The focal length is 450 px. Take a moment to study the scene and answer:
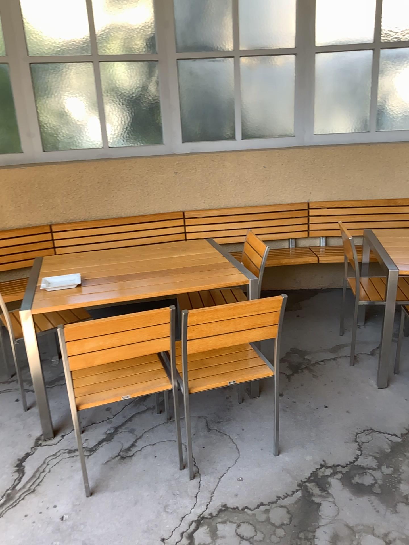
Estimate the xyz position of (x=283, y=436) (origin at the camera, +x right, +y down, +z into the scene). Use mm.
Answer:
(402, 857, 2289)

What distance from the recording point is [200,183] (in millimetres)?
3875

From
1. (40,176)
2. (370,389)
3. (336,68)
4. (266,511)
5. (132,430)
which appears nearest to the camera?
(266,511)

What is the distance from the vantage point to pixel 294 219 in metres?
3.96

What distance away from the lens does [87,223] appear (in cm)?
372

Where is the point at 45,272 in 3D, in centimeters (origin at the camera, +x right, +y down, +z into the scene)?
(-89, 3, 254)

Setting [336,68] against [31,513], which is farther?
[336,68]

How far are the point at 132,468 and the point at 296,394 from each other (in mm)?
1031

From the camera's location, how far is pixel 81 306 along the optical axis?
2129 mm

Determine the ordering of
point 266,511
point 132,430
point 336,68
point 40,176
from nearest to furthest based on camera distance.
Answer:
point 266,511 → point 132,430 → point 40,176 → point 336,68

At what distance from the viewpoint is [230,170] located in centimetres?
388

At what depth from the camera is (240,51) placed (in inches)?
146

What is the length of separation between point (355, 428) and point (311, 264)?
175cm

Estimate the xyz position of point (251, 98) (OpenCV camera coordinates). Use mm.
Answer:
(407, -1435, 3863)

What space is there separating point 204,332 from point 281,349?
4.85 ft

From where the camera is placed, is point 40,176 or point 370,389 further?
point 40,176

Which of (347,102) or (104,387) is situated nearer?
(104,387)

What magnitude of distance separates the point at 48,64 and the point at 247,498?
10.8ft

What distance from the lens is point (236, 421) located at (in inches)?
95.4

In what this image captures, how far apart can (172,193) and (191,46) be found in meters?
1.20

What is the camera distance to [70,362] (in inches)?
69.8

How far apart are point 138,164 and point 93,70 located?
0.79 m

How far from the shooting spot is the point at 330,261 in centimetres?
369
